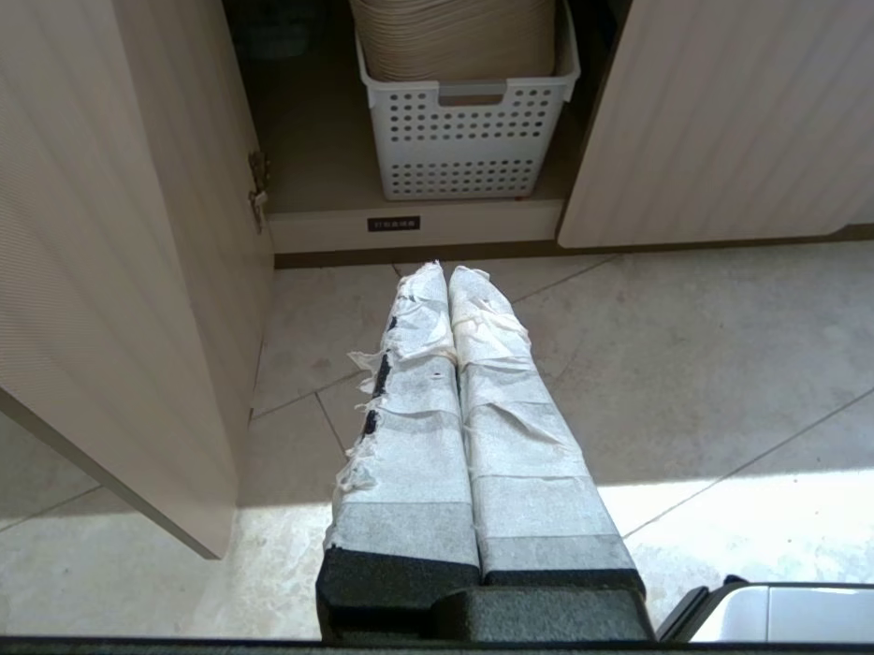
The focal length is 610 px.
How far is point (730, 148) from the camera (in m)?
0.72
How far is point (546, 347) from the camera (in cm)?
84.4
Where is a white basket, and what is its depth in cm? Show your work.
Position in the image: (458, 151)
Endpoints: (373, 129), (572, 90)
Apparent size = sqrt((572 - 373)^2 + (129 - 90)^2) = 203 px
Physical size: about 24.6 cm
Depth = focal length * physical size / apparent size = 610 * 24.6 / 203 = 73.9 cm
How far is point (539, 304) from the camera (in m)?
0.88
